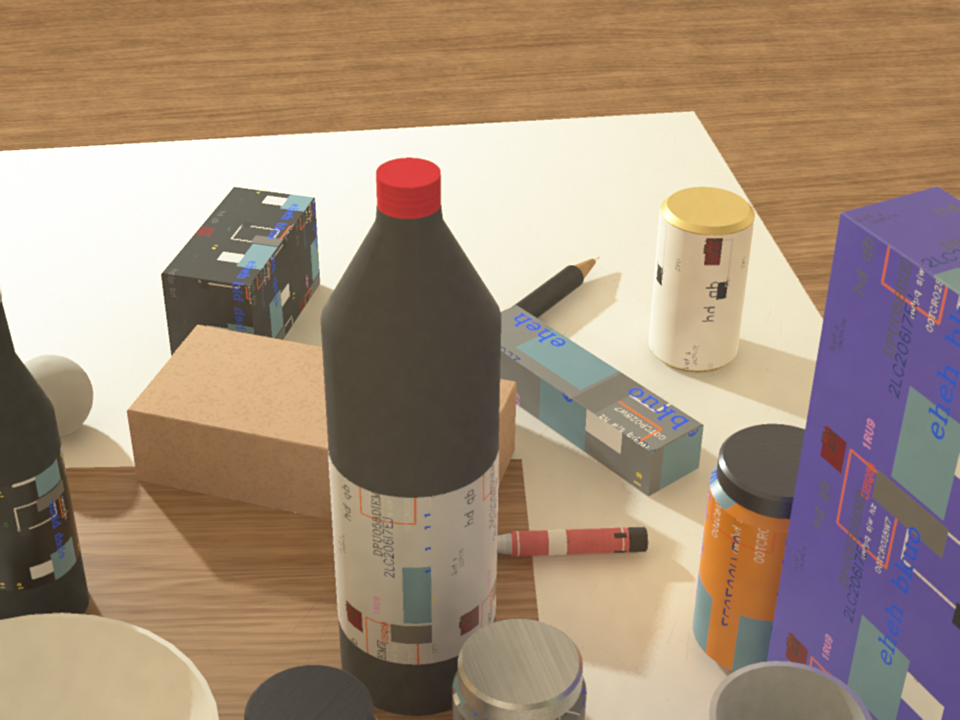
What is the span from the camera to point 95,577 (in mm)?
918

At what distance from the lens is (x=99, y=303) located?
117.4cm

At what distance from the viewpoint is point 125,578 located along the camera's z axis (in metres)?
0.92

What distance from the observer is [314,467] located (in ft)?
3.09

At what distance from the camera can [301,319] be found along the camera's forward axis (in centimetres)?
115.8

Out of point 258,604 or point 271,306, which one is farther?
point 271,306

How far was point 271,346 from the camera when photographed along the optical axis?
1.02 metres

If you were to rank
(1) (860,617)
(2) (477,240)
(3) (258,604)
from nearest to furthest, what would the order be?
1. (1) (860,617)
2. (3) (258,604)
3. (2) (477,240)

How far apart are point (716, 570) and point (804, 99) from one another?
94.71 inches

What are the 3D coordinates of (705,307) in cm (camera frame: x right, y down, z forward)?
(15.9, -3.7, 106.8)

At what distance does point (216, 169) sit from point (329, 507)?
1.652 feet

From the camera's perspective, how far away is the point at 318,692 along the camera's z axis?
67.1cm

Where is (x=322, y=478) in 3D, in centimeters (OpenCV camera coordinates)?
(-9.8, 7.4, 94.5)

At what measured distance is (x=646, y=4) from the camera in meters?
3.50

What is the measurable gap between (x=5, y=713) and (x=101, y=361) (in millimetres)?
353

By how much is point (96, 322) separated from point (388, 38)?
2277mm

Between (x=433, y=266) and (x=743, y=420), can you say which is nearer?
(x=433, y=266)
